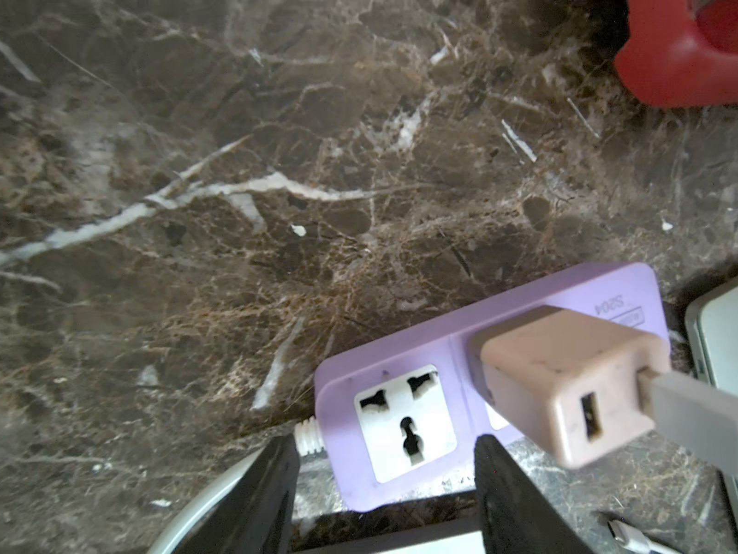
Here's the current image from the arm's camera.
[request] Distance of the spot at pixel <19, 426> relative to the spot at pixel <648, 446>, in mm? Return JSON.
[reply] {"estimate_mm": 302}
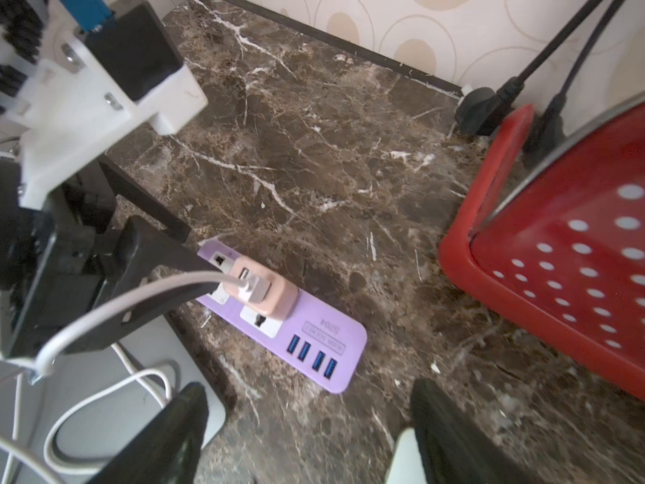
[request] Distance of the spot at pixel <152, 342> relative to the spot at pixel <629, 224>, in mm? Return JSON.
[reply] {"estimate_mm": 304}
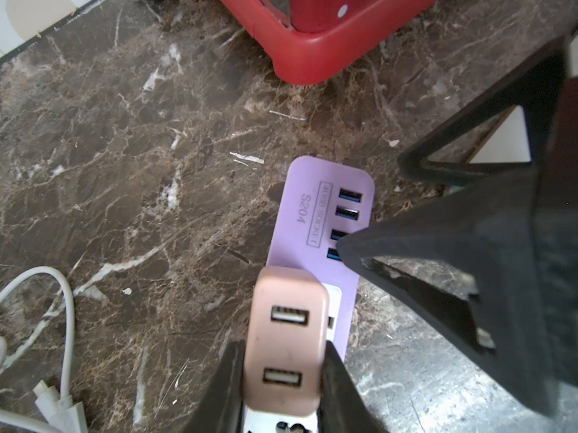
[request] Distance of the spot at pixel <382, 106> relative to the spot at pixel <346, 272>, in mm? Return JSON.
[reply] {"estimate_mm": 119}
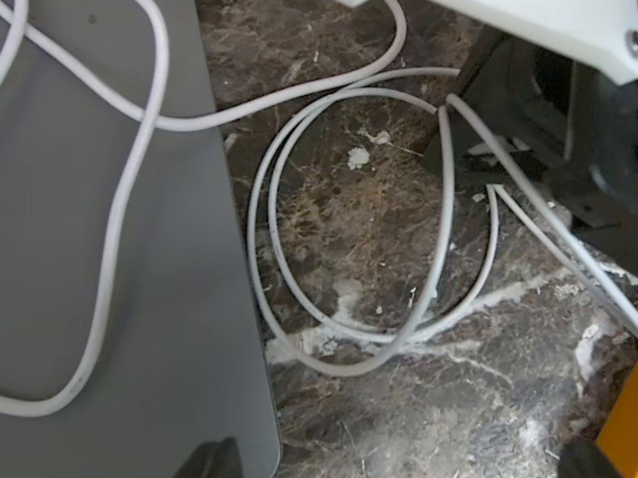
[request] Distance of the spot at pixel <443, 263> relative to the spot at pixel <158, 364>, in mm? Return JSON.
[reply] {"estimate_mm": 106}
